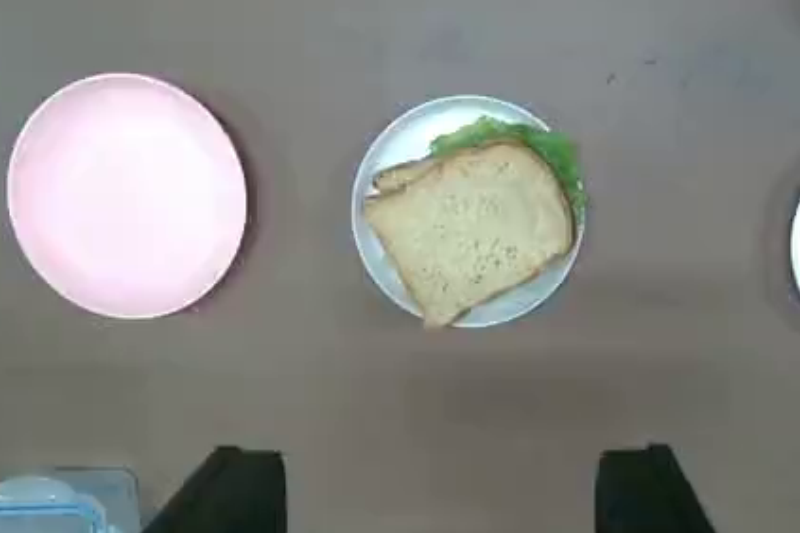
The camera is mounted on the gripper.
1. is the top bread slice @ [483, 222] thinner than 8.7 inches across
Yes
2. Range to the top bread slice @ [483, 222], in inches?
20.9 inches
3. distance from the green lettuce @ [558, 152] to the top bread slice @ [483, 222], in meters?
0.084 meters
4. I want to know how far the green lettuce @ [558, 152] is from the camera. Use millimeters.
562 millimeters
